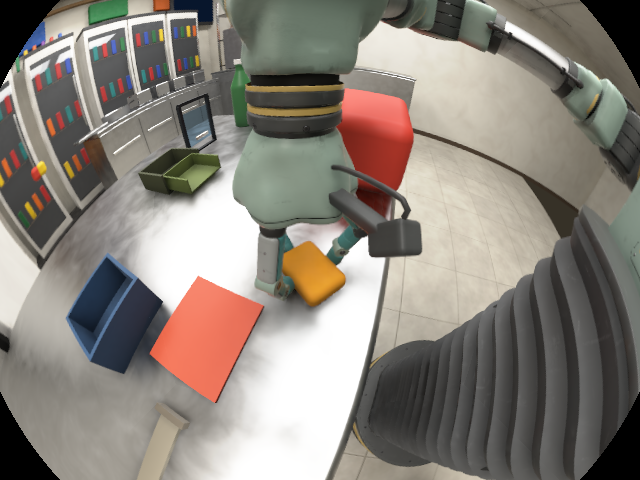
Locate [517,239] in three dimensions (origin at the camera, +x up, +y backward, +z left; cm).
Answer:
(0.5, -152.1, -202.1)

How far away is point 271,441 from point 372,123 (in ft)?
1.248

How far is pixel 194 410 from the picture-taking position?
0.131 m

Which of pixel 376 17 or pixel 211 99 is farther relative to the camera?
pixel 211 99

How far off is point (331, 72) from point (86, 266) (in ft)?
1.528

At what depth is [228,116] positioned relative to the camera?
26.40 inches

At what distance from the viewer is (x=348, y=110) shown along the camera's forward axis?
0.896ft

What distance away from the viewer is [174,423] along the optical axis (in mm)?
110

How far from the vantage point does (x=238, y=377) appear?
16.2cm

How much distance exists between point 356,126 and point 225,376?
334mm

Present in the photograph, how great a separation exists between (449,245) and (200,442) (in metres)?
1.726

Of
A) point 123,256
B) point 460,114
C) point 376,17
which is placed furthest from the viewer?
point 460,114

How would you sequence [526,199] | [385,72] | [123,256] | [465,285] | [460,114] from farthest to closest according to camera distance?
[460,114], [526,199], [385,72], [465,285], [123,256]

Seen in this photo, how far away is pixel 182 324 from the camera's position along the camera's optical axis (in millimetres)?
184

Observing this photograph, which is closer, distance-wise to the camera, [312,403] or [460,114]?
[312,403]

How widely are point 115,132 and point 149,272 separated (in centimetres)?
214.3

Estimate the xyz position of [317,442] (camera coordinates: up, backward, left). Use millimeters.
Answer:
(-175, -125, 2)

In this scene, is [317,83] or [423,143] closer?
[317,83]

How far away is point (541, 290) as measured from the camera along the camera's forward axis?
0.464 ft

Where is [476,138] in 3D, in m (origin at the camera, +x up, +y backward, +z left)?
(1.737, -2.671, -2.678)

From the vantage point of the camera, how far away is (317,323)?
0.670 feet

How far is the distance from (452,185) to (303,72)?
98.71 inches

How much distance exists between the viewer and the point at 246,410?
14.1 cm
